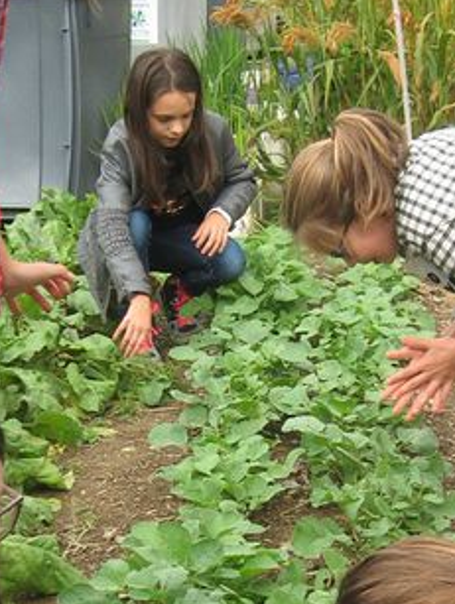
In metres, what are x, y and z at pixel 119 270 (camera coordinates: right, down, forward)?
(-0.32, -0.09, 4.36)

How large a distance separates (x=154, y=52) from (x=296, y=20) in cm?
194

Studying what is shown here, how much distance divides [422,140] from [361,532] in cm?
79

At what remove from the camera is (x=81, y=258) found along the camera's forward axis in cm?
463

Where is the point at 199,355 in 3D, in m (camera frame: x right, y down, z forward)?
(-0.07, 0.14, 3.96)

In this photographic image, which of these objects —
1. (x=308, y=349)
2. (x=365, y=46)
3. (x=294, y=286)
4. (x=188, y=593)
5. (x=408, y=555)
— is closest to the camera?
(x=408, y=555)

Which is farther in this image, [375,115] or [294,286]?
[294,286]

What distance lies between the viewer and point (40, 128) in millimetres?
5806

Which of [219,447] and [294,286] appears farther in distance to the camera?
[294,286]

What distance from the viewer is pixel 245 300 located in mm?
4625

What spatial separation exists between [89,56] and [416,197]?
10.8ft

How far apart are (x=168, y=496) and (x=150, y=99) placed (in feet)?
4.63

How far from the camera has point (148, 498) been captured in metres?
3.40

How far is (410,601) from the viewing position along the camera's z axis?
4.93 ft

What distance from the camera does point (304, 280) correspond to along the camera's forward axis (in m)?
4.82

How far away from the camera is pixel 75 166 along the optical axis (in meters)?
5.77

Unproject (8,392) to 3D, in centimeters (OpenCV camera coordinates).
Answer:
(-57, 24, 383)

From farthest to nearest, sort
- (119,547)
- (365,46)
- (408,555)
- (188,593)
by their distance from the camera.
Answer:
(365,46) > (119,547) > (188,593) > (408,555)

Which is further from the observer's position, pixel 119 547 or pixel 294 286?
pixel 294 286

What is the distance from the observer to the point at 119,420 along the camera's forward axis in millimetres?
3998

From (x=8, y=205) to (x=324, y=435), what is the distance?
2.89m

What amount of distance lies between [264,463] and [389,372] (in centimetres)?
77

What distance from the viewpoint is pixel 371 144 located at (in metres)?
2.74
